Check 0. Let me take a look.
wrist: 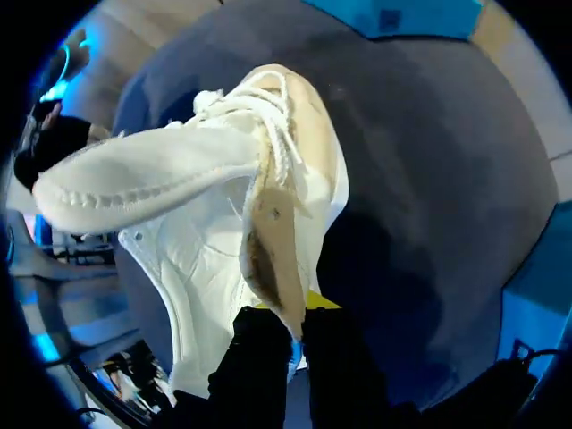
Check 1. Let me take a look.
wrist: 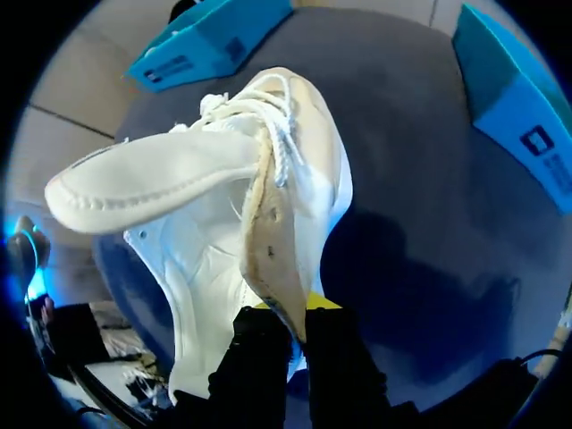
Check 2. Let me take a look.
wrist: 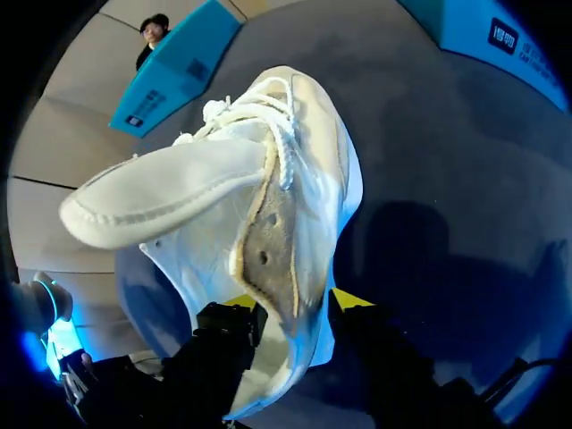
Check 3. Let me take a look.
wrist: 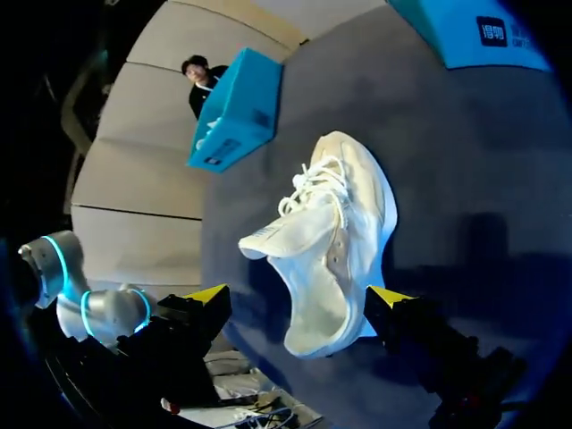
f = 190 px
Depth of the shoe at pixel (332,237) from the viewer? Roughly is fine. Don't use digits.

Sixteen centimetres

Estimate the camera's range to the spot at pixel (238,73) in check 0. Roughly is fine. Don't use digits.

Twenty-one centimetres

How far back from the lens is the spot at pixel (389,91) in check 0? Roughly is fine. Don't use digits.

Seventeen centimetres

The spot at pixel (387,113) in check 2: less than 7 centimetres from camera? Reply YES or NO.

NO

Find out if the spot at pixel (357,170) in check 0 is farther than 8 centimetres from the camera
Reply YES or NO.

YES

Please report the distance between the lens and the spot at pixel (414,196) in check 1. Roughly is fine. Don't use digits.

Eighteen centimetres

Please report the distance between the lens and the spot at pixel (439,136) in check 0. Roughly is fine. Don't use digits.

Fifteen centimetres

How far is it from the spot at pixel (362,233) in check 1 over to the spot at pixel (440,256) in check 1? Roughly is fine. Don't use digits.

Ten centimetres

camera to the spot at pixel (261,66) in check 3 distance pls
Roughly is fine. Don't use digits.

Forty centimetres

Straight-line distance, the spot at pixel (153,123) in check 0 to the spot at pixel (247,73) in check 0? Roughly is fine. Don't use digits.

Twenty-two centimetres

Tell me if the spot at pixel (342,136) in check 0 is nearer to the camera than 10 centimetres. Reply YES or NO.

NO

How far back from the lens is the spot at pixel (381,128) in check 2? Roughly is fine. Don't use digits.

Fifteen centimetres

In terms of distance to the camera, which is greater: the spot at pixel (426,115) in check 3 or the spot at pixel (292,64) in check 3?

The spot at pixel (292,64) in check 3

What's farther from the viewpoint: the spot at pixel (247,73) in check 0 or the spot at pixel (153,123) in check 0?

The spot at pixel (153,123) in check 0

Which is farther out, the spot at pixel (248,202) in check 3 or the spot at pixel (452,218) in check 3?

The spot at pixel (248,202) in check 3

